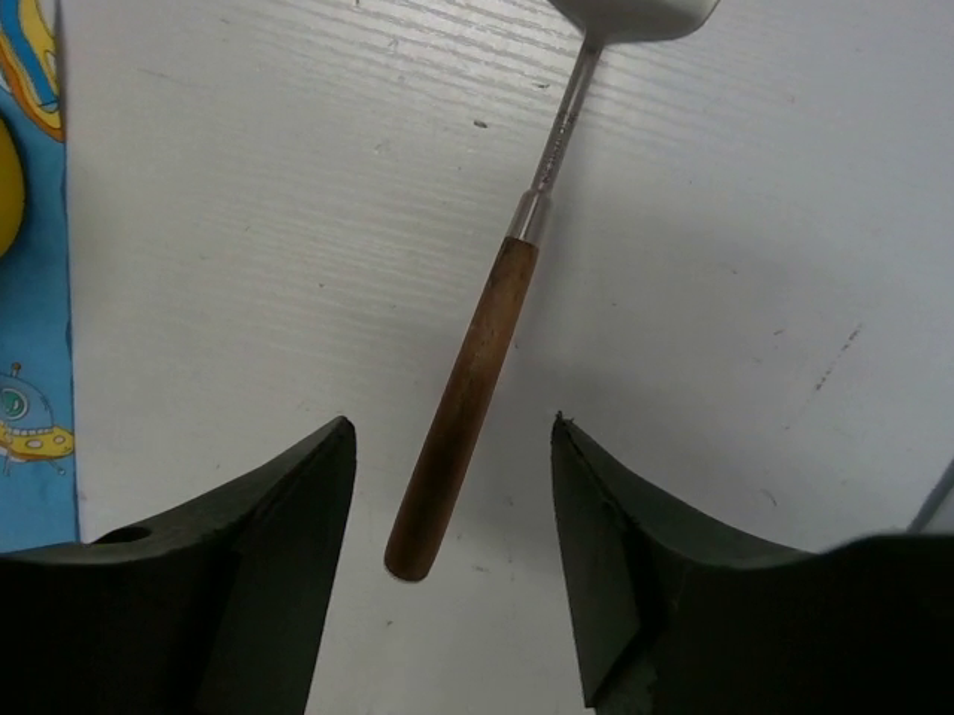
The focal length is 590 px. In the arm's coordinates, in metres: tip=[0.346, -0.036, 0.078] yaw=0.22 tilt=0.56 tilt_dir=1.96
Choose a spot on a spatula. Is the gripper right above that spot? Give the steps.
Spatula: at (474, 371)
Where the gripper would land: (458, 413)
Gap right in the picture ≈ 0.004 m
Gap up in the picture ≈ 0.011 m
Picture right, in the arm's axes = (cos(yaw), sin(yaw)) = (cos(0.22), sin(0.22)) = (0.976, 0.218)
Picture up, in the arm's axes = (-sin(yaw), cos(yaw)) = (-0.218, 0.976)
Move = gap right × picture right + gap up × picture up = 0.004 × (0.976, 0.218) + 0.011 × (-0.218, 0.976) = (0.002, 0.012) m
New position = tip + move = (0.346, -0.036) + (0.002, 0.012) = (0.348, -0.024) m
Length of the move = √(0.002² + 0.012²) = 0.012 m
Lined up (within 0.02 m)? 0.012 < 0.02, so yes
